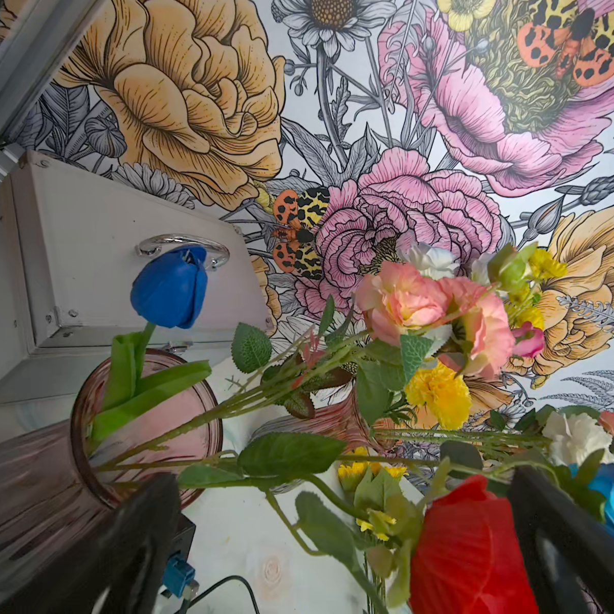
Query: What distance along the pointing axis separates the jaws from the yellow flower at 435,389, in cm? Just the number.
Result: 19.4
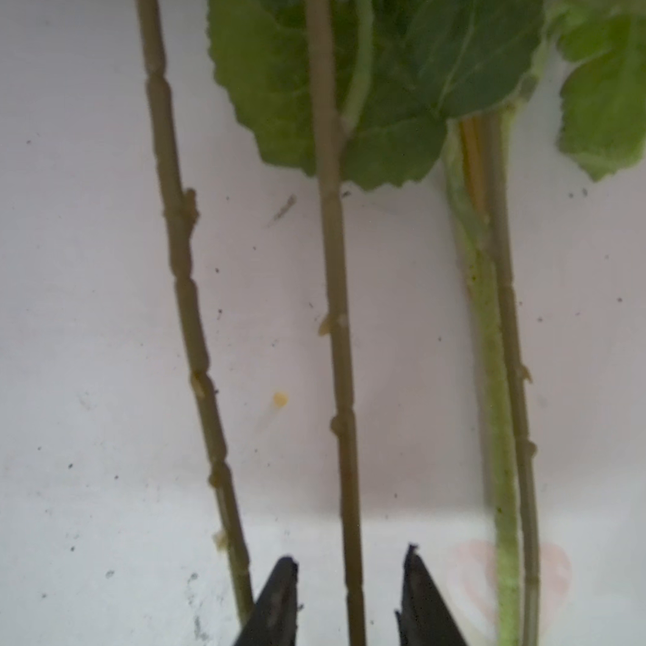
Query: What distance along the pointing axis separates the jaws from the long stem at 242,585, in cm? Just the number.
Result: 1.6
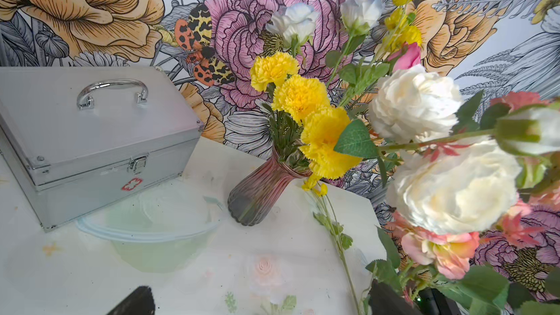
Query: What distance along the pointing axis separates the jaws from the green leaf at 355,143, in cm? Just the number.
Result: 12.3
